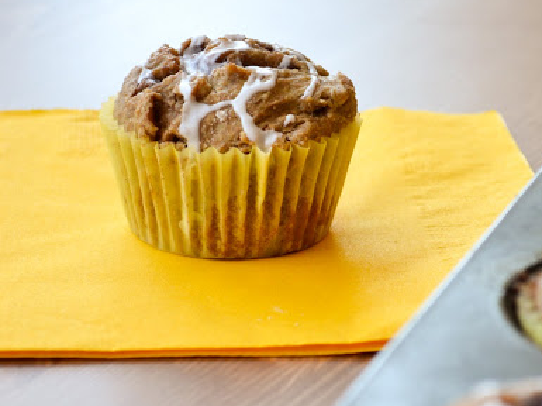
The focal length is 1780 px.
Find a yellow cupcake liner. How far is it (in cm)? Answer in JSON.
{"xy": [230, 192], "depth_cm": 48.4}
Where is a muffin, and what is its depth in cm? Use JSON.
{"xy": [231, 148], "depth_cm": 47.6}
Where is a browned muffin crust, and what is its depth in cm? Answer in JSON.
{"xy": [227, 78], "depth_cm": 48.2}
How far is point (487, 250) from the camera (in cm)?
42.0
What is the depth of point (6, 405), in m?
0.424
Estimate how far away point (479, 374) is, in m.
0.374
